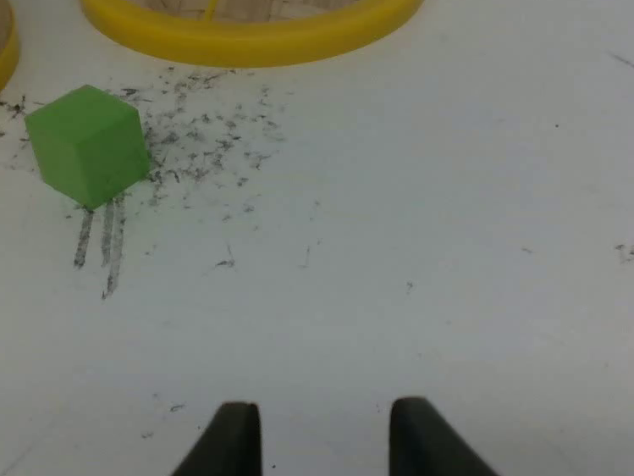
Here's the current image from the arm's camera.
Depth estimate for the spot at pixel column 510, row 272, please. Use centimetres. 30.6 cm
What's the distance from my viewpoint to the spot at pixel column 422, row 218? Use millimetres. 331 mm
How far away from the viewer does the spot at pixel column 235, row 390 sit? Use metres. 0.262 m
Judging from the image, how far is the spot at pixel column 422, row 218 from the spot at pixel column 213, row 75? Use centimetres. 15.8 cm
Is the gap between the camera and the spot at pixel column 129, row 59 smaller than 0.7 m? yes
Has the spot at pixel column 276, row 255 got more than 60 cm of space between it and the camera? no
